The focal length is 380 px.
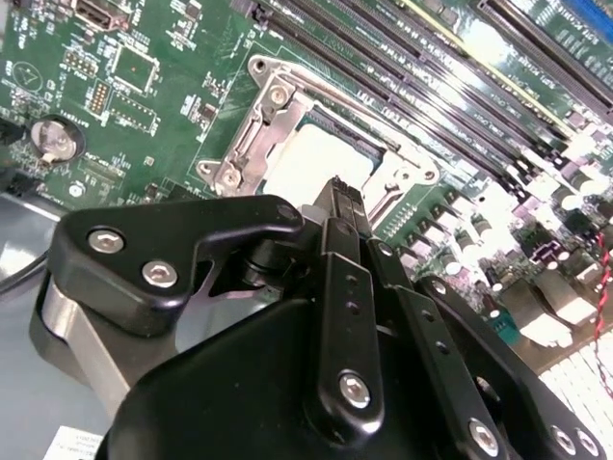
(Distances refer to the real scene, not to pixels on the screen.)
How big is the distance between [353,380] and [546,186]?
149 millimetres

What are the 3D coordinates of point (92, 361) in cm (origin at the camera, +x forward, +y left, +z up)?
(7.0, 4.0, -2.4)

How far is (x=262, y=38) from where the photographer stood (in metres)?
0.153

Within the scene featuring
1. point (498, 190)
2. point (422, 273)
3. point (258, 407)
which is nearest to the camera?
point (258, 407)

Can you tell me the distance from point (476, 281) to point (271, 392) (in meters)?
0.190

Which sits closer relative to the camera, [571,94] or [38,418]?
[38,418]

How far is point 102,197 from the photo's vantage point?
0.648 feet

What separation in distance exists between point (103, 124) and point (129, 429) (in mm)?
162

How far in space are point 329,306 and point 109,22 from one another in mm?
135

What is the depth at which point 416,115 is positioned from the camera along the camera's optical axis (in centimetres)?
16.8

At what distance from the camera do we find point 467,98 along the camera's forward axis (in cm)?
16.3

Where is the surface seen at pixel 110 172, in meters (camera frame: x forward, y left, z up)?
(0.189, 0.098, 0.029)

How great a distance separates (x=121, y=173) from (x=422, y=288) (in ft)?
0.506

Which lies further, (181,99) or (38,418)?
(181,99)

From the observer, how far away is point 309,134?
0.549 feet

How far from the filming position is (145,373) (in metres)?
0.061

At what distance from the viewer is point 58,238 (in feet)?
0.231

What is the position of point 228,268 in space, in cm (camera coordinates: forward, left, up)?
(11.0, 2.2, -1.1)

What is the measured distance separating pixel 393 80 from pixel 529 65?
5.6 centimetres

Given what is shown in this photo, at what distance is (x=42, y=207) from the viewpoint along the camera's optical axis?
19.6cm

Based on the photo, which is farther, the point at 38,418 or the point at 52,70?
the point at 52,70

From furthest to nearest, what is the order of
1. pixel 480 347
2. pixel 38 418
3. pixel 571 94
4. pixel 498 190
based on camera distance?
pixel 498 190 > pixel 571 94 > pixel 38 418 > pixel 480 347

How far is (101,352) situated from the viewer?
6.8cm
